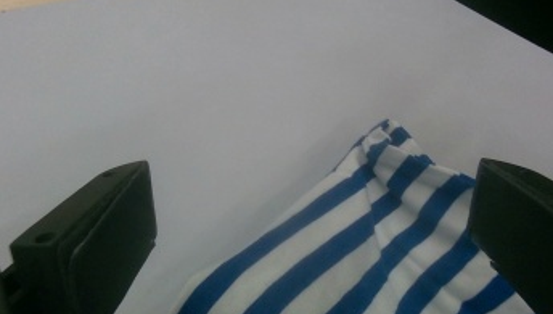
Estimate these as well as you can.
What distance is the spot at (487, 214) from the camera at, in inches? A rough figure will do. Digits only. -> 3
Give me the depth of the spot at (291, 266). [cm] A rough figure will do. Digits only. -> 14
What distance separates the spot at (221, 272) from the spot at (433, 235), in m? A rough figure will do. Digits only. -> 0.11
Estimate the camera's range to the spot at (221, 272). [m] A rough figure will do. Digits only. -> 0.13
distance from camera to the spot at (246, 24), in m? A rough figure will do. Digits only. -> 0.26
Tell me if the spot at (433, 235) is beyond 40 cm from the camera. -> no
